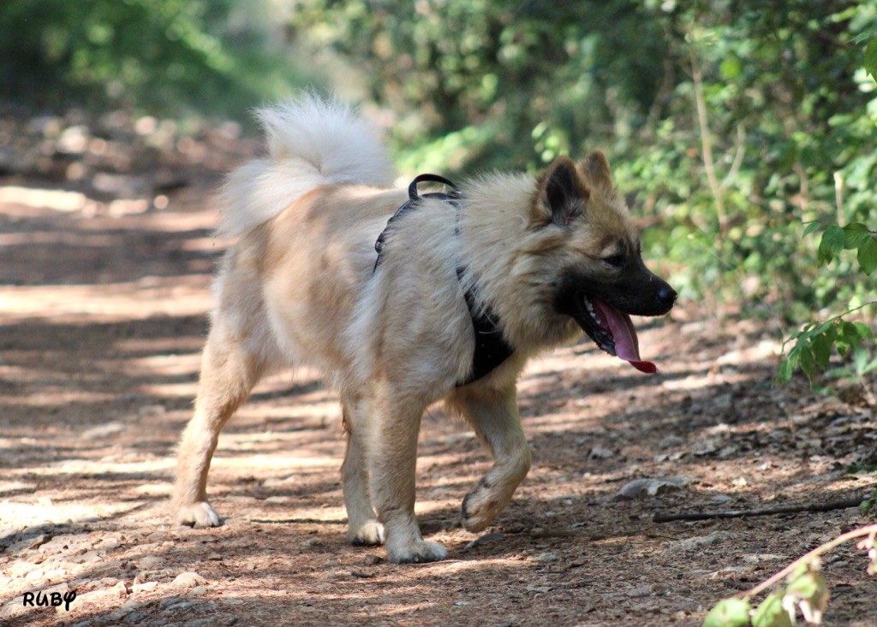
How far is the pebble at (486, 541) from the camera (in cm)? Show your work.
Endpoints: (464, 547), (504, 535)
Physical size ≈ 19.4 cm
Size in pixels = √((504 − 464)² + (547 − 535)²) = 42 px
Focal length ≈ 2000 px
Distance = focal length × physical size / size in pixels = 2000 × 19.4 / 42 = 923.8 cm
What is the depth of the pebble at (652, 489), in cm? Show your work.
Endpoints: (617, 492), (690, 482)
Physical size ≈ 37.7 cm
Size in pixels = √((690 − 617)² + (492 − 482)²) = 74 px
Distance = focal length × physical size / size in pixels = 2000 × 37.7 / 74 = 1018.9 cm
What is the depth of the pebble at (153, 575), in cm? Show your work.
Endpoints: (135, 577), (177, 574)
Physical size ≈ 17.1 cm
Size in pixels = √((177 − 135)² + (577 − 574)²) = 42 px
Distance = focal length × physical size / size in pixels = 2000 × 17.1 / 42 = 814.3 cm
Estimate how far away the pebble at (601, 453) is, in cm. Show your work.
Endpoints: (588, 453), (614, 454)
Physical size ≈ 15.3 cm
Size in pixels = √((614 − 588)² + (454 − 453)²) = 26 px
Distance = focal length × physical size / size in pixels = 2000 × 15.3 / 26 = 1176.9 cm
